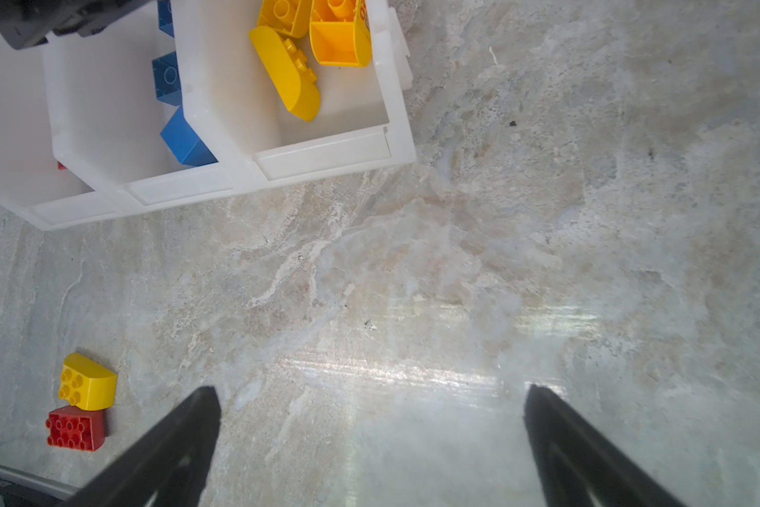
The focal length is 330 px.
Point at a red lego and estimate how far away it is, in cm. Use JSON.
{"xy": [77, 428], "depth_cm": 32.0}
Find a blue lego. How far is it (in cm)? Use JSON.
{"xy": [165, 65], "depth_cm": 27.1}
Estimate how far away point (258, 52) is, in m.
0.231
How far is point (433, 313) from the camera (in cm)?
23.4
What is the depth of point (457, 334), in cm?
22.9
